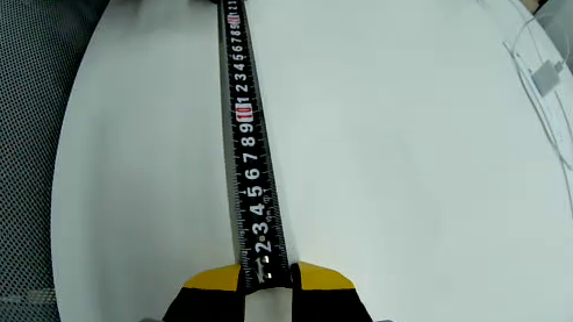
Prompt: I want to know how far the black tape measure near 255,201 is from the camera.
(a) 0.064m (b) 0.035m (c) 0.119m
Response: (c) 0.119m

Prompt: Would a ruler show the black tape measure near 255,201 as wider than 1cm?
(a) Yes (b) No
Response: (a) Yes

